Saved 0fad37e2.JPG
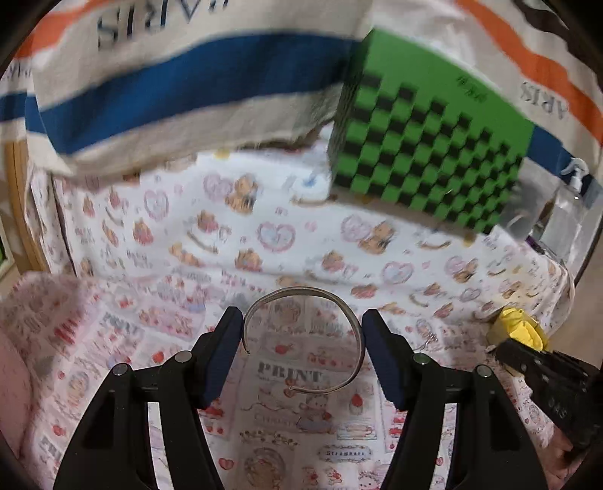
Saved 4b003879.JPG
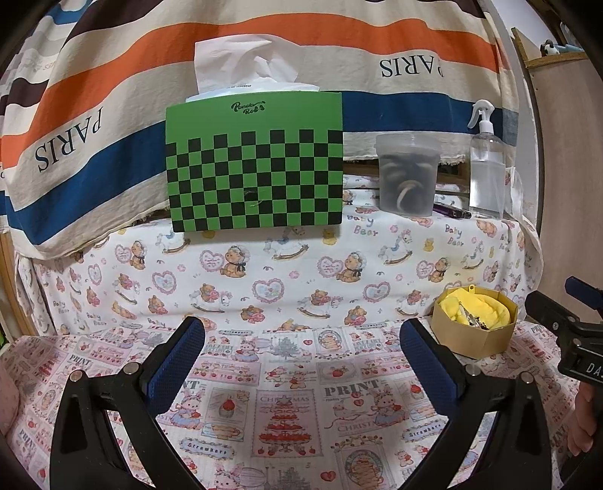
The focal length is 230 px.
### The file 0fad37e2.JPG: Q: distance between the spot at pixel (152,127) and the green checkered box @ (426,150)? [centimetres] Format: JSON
{"value_cm": 22.4}

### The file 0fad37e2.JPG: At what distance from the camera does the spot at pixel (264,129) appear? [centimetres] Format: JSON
{"value_cm": 19.4}

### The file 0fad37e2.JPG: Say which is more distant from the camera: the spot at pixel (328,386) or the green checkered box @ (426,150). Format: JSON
{"value": "spot at pixel (328,386)"}

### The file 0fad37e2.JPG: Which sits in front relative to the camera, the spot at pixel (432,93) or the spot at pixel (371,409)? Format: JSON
{"value": "spot at pixel (432,93)"}

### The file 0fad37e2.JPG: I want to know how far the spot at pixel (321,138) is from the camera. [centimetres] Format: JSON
{"value_cm": 26.3}

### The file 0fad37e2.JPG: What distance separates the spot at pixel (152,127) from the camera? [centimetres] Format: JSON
{"value_cm": 14.8}

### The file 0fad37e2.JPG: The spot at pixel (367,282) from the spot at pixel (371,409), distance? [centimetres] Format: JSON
{"value_cm": 13.4}

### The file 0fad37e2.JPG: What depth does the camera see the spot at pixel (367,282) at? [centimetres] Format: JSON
{"value_cm": 24.3}

